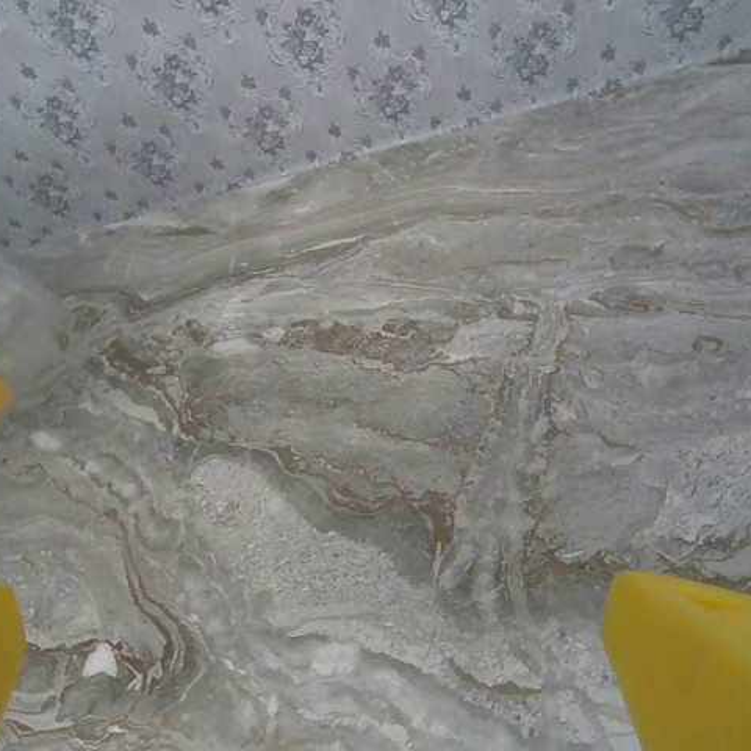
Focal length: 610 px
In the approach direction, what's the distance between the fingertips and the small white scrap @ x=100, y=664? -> That'd be 16.4 cm.
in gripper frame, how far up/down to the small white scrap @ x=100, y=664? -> It's 21.2 cm down in the gripper's frame.
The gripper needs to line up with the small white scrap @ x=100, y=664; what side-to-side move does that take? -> Approximately 11.2 cm to the left.
